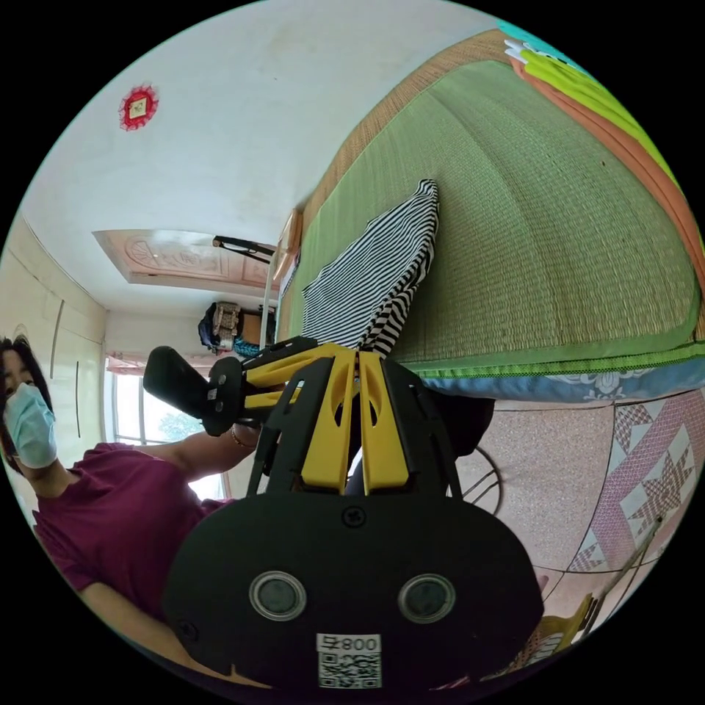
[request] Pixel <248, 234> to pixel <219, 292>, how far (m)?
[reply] 1.365 metres.
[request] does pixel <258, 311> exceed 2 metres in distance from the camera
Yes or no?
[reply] Yes.
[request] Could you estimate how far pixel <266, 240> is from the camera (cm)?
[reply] 155.7 centimetres.
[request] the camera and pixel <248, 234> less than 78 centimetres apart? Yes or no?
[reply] No.
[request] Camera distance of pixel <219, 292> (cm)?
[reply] 240.4 centimetres.
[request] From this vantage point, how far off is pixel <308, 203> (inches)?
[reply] 45.2 inches.
